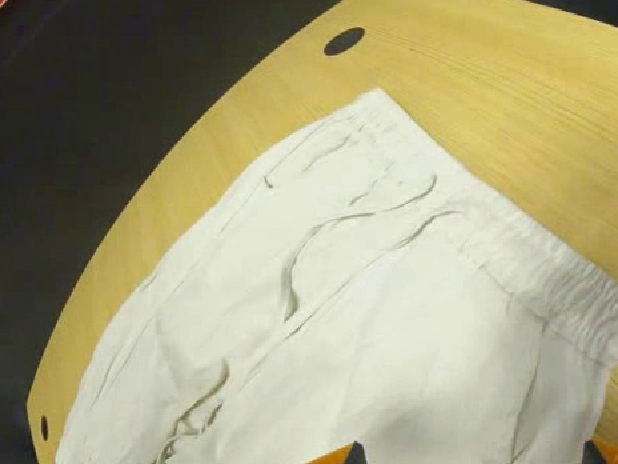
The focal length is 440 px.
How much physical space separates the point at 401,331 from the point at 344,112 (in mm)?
211

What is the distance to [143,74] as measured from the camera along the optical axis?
1.541 feet

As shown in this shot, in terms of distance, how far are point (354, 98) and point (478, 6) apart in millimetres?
172

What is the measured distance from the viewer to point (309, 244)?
0.293 metres

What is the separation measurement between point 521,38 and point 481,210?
0.199m

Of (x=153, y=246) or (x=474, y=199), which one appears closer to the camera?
(x=474, y=199)

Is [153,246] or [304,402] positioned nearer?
[304,402]

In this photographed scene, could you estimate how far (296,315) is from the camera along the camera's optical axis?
10.65 inches

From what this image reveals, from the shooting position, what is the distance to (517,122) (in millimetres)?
250

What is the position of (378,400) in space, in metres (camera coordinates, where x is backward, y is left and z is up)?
(-0.207, -0.032, -0.100)

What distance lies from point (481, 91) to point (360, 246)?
6.25 inches

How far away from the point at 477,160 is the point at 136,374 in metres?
0.356

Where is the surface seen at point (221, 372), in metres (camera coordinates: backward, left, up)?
(-0.290, 0.069, -0.109)

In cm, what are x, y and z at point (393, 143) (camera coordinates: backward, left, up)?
(-29.3, -5.7, 7.1)

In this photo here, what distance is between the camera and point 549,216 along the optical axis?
20.4 centimetres

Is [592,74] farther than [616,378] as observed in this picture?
Yes

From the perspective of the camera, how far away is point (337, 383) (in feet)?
0.747

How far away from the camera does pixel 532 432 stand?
0.503 ft

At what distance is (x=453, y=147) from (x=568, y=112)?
82 millimetres

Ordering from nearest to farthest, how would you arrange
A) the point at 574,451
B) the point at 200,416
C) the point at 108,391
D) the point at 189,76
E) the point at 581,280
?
the point at 574,451, the point at 581,280, the point at 200,416, the point at 108,391, the point at 189,76

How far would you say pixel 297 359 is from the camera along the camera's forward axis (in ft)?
0.831

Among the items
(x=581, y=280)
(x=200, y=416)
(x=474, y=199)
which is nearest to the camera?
(x=581, y=280)

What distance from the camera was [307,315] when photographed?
10.42 inches
